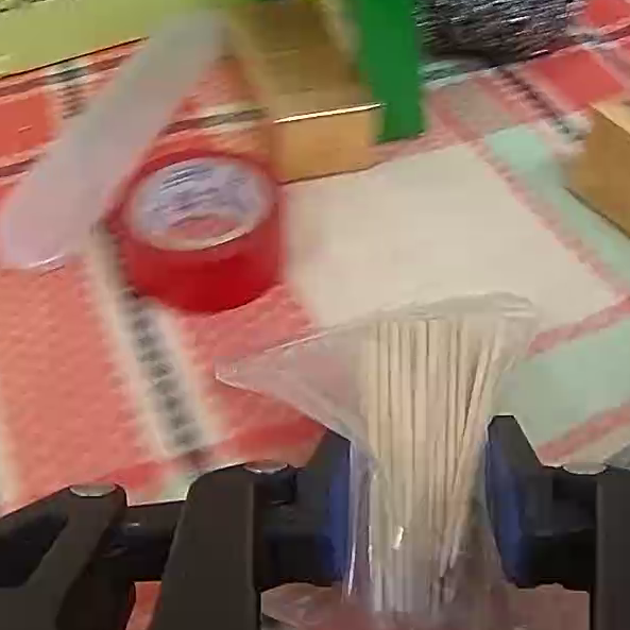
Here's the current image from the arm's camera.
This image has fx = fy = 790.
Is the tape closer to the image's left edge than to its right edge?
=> yes
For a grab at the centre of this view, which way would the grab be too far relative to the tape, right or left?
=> right
